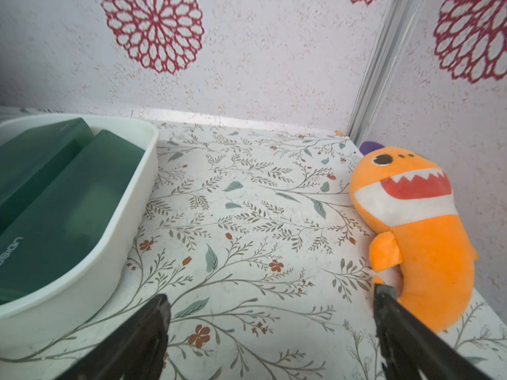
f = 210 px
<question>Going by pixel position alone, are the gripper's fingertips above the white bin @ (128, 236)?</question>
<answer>No.</answer>
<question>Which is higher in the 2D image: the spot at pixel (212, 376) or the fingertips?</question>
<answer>The fingertips.</answer>
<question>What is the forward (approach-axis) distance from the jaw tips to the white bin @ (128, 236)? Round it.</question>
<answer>10 centimeters.</answer>
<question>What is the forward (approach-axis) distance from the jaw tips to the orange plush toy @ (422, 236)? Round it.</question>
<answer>11 centimeters.</answer>
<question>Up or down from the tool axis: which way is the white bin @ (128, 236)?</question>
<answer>Down.</answer>
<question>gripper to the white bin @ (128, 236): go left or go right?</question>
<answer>Left.</answer>
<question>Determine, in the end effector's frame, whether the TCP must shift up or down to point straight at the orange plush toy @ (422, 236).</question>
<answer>Down.</answer>
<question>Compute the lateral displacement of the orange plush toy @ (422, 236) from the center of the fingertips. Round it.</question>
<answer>15 centimeters right.</answer>
